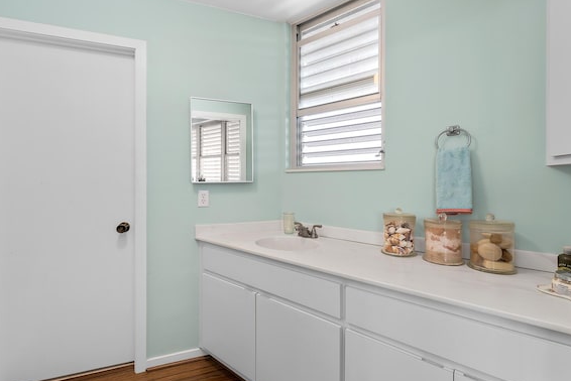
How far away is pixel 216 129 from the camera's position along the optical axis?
2654 millimetres

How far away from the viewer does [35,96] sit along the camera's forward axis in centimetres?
224

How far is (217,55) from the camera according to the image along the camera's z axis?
8.78ft

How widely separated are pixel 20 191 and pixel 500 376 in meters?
2.54

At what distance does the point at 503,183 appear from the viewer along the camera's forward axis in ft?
5.35

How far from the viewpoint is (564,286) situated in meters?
1.16

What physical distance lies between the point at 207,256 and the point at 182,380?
2.56ft

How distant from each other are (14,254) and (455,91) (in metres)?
2.63

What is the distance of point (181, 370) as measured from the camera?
8.00 feet

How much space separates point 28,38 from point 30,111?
426 mm

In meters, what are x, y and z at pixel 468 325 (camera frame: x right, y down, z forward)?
(0.57, 0.42, 1.13)

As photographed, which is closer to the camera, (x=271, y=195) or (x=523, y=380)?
(x=523, y=380)

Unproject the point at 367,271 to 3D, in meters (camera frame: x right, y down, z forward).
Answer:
(0.35, 0.34, 1.54)

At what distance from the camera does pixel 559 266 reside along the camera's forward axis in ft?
4.23

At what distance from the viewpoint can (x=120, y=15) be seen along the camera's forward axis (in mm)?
2367

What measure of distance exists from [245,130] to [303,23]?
0.97 meters

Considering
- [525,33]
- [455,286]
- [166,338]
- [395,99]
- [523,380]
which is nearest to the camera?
[523,380]

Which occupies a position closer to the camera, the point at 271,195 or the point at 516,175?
the point at 516,175

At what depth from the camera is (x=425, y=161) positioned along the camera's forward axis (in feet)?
6.41

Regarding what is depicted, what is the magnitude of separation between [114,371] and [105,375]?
0.19ft

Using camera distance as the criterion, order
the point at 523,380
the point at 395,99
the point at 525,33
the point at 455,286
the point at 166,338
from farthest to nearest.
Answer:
the point at 166,338
the point at 395,99
the point at 525,33
the point at 455,286
the point at 523,380

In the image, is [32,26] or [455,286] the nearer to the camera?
[455,286]

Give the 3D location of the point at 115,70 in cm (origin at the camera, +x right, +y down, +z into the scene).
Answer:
(-112, -79, 244)
